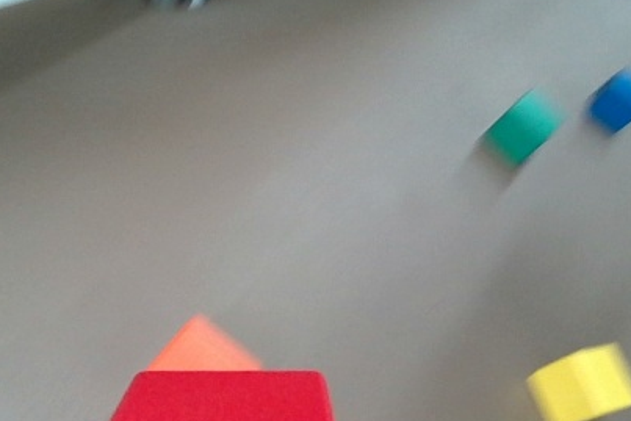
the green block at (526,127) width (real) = 4.9 centimeters
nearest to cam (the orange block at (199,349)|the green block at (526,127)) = the orange block
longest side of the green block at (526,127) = 6.9 centimeters
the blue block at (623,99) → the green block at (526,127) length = 24.2 centimeters
